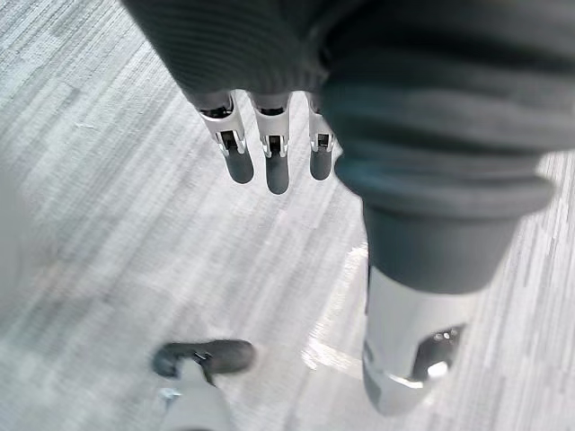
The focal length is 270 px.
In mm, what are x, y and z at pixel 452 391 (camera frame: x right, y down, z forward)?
(430, 466, 759)

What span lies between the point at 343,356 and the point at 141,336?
0.419 meters

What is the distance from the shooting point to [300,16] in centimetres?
5.0

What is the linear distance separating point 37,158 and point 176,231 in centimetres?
26.3

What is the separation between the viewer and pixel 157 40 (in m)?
0.061

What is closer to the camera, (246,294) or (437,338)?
(437,338)

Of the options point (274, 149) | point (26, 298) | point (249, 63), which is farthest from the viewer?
point (26, 298)

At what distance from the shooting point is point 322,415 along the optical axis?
58.8 cm

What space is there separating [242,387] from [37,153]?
0.569 metres

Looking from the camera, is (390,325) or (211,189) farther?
(211,189)

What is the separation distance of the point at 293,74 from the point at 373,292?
63 mm

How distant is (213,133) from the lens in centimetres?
13.5

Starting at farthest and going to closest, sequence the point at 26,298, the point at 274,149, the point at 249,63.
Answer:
the point at 26,298 → the point at 274,149 → the point at 249,63

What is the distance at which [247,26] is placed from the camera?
0.053 meters

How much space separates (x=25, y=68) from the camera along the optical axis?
49.1 cm

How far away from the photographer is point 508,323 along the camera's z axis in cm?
89.5

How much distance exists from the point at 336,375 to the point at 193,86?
2.183ft

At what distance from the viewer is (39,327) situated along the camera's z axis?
450 mm

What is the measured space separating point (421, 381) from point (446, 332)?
27mm

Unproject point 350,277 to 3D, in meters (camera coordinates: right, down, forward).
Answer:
(0.129, 0.129, 0.650)

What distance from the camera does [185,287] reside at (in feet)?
1.719

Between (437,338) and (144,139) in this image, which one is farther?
(144,139)

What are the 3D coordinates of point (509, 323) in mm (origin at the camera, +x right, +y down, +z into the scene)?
(697, 331, 900)
